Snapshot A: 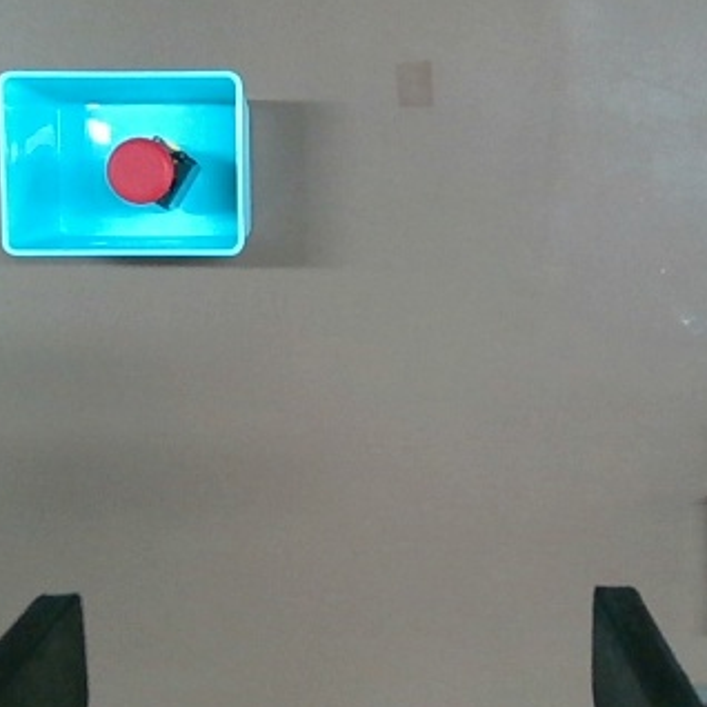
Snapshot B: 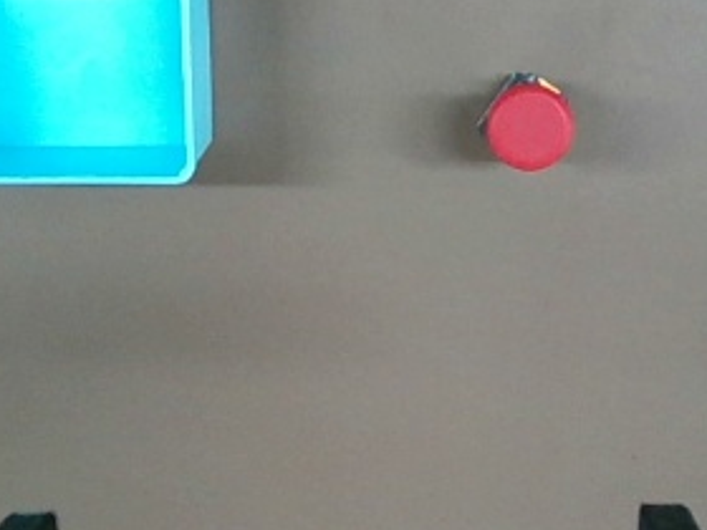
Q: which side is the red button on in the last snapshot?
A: right
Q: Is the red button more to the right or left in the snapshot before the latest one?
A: left
